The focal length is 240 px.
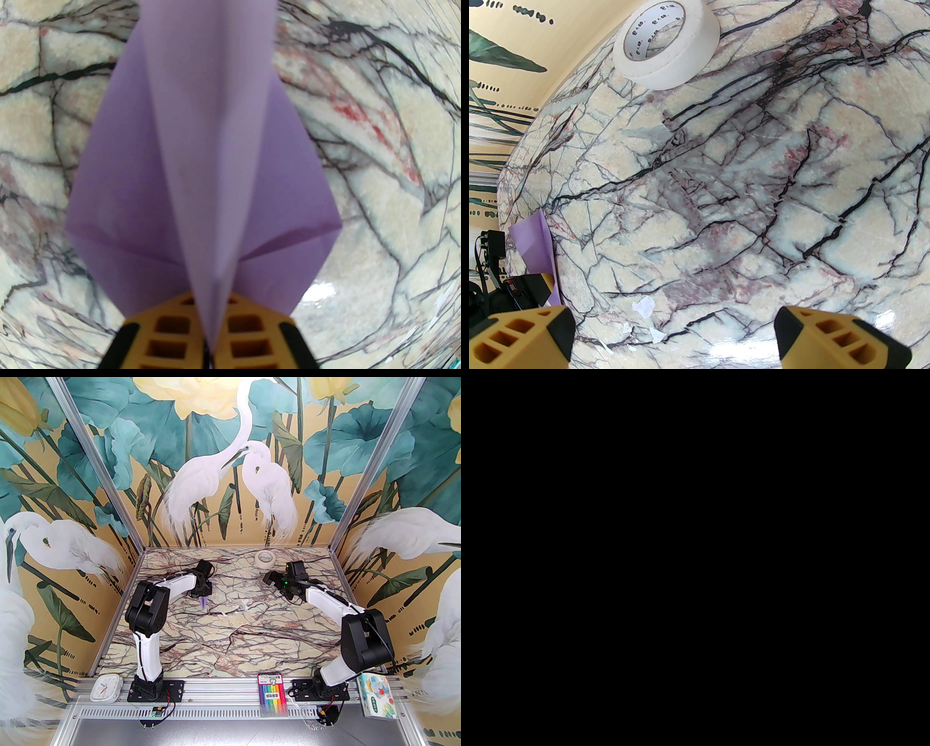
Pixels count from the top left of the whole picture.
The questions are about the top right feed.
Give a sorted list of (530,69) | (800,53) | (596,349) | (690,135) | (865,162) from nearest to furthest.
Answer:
(865,162)
(800,53)
(690,135)
(596,349)
(530,69)

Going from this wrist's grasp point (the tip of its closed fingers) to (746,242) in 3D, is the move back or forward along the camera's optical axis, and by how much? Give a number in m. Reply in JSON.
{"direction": "forward", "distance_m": 0.091}

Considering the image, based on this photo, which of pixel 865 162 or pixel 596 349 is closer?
pixel 865 162

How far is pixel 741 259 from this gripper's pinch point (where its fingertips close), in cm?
10.4

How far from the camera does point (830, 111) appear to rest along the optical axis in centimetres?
14.6

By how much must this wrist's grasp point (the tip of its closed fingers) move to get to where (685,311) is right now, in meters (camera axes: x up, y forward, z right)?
(-0.069, 0.117, 0.005)

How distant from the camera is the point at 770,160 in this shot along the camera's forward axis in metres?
0.173

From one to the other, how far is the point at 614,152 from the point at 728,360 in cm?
25.3

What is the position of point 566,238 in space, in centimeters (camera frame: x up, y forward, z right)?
(-7.6, 32.5, -16.4)

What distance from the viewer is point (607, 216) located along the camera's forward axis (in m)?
0.273

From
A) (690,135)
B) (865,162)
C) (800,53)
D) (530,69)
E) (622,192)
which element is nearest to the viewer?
(865,162)

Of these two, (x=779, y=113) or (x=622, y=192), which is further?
(x=622, y=192)

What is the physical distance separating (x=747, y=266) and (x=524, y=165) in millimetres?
485

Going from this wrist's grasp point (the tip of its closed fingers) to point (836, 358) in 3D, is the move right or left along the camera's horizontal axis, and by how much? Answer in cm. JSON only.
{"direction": "right", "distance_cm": 4.3}

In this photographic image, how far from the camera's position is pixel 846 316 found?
61mm

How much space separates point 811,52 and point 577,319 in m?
0.447

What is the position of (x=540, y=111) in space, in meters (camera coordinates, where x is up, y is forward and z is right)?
(0.155, 0.423, -0.285)

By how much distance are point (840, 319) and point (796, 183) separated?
0.115 metres

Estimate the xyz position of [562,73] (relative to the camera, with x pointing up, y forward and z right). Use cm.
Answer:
(21.7, 38.7, -22.1)

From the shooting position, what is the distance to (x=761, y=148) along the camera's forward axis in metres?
0.178

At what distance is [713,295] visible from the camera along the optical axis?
19.3 cm

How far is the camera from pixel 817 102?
15.2cm

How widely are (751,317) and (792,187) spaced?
4.34 inches

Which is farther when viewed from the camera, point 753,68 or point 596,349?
point 596,349

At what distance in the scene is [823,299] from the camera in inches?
5.52

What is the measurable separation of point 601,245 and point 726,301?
0.164m

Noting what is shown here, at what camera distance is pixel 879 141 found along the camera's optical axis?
0.123 meters
